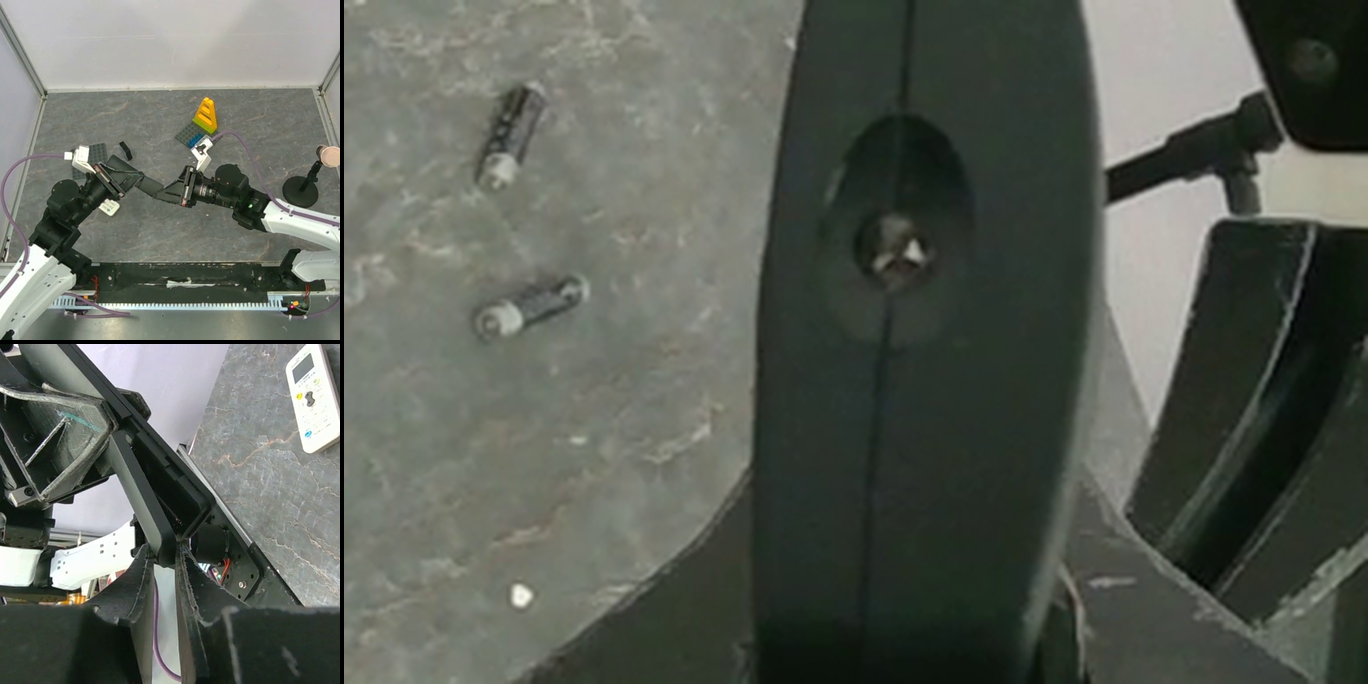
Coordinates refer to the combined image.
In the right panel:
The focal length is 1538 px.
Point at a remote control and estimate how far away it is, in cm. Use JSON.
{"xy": [926, 323], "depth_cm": 7.2}
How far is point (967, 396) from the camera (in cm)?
7.2
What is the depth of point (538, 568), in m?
0.439
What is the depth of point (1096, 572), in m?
0.103
